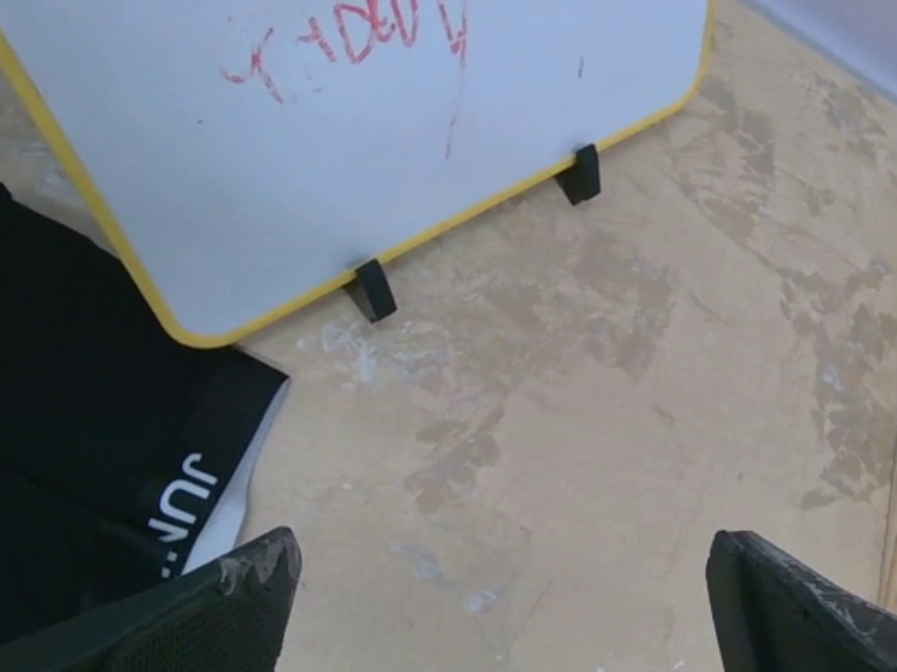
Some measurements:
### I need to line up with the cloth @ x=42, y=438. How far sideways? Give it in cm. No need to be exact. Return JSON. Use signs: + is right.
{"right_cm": -21}

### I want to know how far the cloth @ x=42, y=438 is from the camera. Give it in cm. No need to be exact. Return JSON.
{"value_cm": 31}

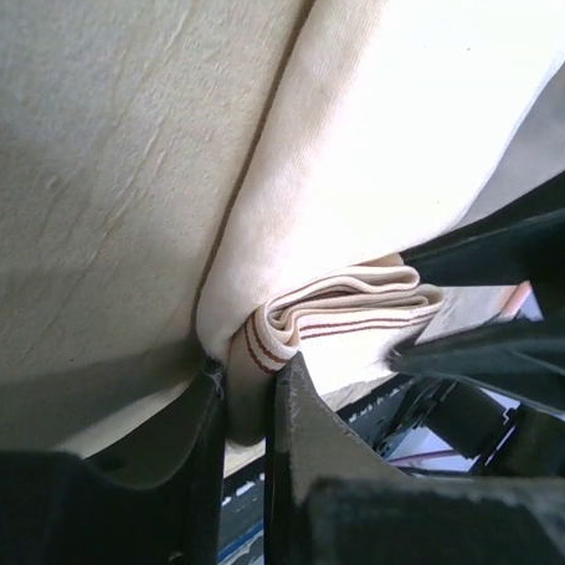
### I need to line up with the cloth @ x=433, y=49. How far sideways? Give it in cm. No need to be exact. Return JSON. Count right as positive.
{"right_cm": 4}

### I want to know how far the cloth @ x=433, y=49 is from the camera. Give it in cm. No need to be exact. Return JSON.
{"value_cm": 12}

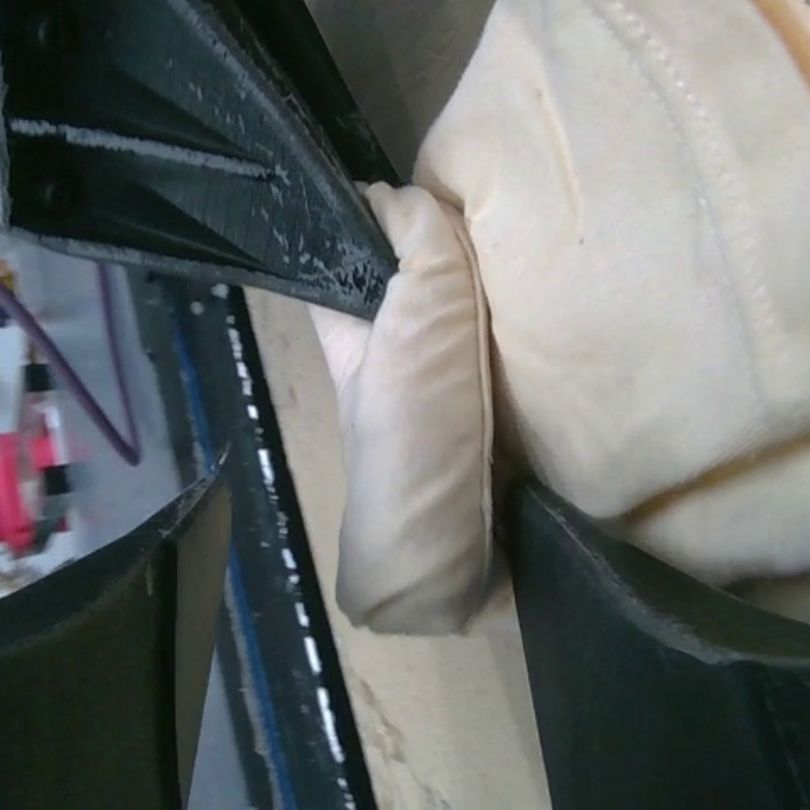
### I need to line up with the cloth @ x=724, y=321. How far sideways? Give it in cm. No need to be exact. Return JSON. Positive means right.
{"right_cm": 5}

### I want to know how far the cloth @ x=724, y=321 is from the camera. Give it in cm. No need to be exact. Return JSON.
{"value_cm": 10}

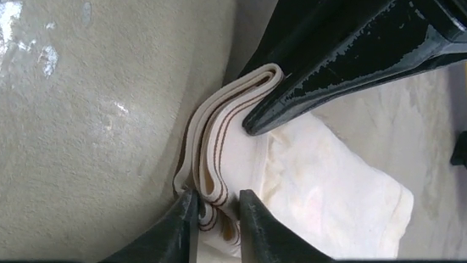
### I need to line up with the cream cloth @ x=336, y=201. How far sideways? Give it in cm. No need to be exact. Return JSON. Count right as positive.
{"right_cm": 7}

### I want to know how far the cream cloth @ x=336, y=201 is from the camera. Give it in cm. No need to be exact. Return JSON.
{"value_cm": 23}

